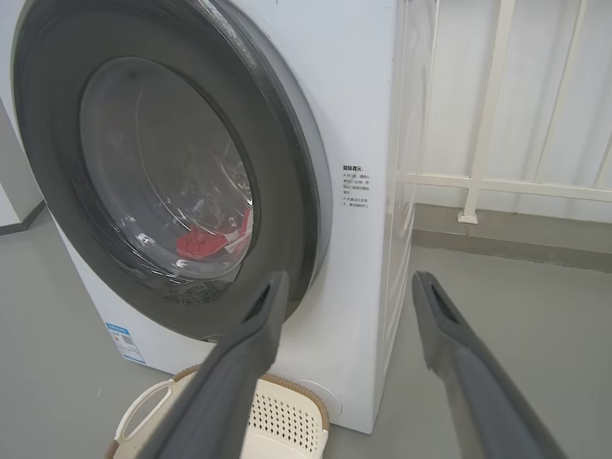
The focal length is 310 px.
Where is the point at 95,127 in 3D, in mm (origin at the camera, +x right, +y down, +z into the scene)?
(-304, -147, 491)

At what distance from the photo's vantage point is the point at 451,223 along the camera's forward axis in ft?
3.983

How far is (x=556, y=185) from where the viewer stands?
1.066 metres

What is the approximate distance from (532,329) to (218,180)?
854mm

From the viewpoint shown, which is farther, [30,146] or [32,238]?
[32,238]

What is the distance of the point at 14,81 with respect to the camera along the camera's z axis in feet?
1.438

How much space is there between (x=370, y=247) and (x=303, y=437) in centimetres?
39.2

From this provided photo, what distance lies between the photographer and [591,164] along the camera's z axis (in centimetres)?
103.0

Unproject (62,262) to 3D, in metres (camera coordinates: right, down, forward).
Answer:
(-0.948, 0.131, 1.290)

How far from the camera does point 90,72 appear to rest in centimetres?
42.2

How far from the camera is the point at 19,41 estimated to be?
0.402m

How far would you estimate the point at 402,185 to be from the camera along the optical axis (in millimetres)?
449

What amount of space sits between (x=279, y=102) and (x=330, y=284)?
230 millimetres

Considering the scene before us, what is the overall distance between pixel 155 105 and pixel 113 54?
0.104 meters

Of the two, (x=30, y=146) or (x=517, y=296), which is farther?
(x=517, y=296)

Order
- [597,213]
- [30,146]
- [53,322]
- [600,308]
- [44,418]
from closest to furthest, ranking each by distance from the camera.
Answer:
1. [30,146]
2. [44,418]
3. [600,308]
4. [53,322]
5. [597,213]

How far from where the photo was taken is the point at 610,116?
0.963m
